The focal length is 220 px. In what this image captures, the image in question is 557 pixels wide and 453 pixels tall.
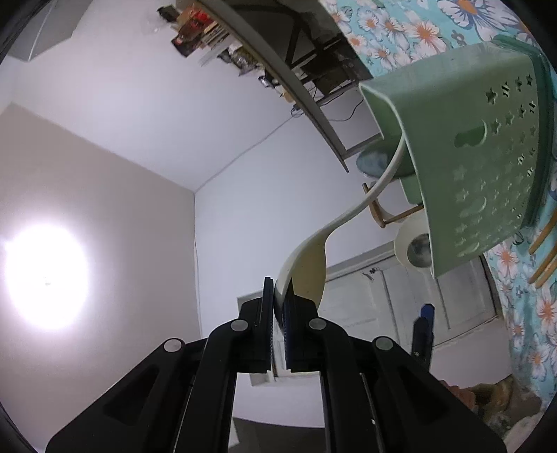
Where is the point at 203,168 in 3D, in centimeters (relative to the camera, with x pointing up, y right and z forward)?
(76.6, -97.7, 264.0)

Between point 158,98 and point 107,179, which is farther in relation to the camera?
point 107,179

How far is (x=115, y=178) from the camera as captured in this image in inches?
76.51

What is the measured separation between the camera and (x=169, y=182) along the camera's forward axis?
8.696ft

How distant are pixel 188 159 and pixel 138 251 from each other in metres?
1.27

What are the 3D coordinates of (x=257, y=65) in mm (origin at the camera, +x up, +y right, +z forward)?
(879, -109, 937)

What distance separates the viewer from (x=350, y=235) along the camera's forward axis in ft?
4.87

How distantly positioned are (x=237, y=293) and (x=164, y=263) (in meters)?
0.95

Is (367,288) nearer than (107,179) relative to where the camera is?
Yes

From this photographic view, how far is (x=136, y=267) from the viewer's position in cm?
186.6

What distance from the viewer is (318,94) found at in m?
1.40

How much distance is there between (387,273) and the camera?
148.1 centimetres

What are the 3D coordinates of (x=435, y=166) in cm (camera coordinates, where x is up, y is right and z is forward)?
(2.9, 7.7, 8.2)

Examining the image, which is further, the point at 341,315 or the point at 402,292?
the point at 341,315

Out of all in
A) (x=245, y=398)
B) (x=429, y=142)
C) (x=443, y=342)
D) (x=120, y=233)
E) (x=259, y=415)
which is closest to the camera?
(x=429, y=142)

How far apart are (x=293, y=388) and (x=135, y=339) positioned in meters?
1.54

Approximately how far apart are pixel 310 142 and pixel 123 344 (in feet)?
8.75

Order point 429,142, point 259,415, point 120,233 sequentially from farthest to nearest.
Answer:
point 120,233
point 259,415
point 429,142

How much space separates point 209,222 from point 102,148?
68.79 inches

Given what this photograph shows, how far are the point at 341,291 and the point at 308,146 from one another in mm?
1350

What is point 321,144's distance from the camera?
1886 millimetres

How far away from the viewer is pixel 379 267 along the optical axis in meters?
1.54

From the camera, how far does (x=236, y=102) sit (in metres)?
1.90
